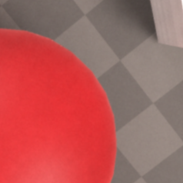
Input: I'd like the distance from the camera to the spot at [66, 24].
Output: About 146 mm from the camera.
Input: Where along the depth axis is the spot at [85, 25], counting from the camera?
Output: The camera is 147 mm from the spot at [85, 25].
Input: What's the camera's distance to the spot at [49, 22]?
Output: 144 mm, roughly.
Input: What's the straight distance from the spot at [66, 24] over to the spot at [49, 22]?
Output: Just about 7 mm.
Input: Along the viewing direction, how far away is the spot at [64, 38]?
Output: That's 147 mm.
